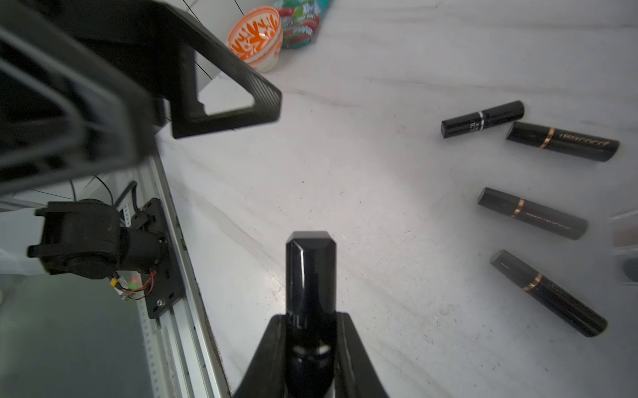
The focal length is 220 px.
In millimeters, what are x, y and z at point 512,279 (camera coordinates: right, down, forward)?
(191, 70, 208)

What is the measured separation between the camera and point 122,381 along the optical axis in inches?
13.76

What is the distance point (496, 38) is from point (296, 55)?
0.996 ft

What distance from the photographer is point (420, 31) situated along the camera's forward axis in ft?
1.106

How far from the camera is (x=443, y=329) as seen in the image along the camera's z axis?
22.6 centimetres

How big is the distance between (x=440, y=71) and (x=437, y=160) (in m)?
0.126

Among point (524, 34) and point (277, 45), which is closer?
point (524, 34)

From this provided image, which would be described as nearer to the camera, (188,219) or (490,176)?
(490,176)

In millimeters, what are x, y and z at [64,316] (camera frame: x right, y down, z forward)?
(-488, 219, 443)

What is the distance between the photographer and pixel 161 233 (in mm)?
389

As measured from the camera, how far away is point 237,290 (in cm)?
32.3

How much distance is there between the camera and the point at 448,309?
9.01 inches

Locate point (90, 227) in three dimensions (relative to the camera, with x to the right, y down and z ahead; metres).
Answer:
(-0.270, 0.033, 0.275)

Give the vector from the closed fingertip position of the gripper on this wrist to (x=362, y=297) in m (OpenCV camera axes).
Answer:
(0.062, 0.056, 0.165)

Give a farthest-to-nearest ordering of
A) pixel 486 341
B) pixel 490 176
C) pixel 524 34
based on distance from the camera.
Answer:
pixel 524 34 > pixel 490 176 > pixel 486 341

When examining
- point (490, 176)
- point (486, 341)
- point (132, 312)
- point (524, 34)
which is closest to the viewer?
point (486, 341)

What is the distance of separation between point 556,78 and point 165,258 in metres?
0.580

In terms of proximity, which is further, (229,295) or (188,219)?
(188,219)

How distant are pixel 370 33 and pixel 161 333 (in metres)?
0.563

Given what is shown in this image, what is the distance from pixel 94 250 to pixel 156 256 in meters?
0.093

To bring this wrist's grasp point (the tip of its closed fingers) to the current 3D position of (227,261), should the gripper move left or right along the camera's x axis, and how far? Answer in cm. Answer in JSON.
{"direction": "left", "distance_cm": 12.6}

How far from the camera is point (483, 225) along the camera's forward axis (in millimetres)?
238

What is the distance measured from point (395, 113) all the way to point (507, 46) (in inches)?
6.03

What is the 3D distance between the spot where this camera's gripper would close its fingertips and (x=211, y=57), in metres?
0.120

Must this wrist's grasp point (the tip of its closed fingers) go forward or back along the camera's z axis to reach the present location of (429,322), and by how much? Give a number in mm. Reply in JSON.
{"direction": "forward", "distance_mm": 136}

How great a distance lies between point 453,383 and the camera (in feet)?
0.693

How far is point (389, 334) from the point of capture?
0.241 meters
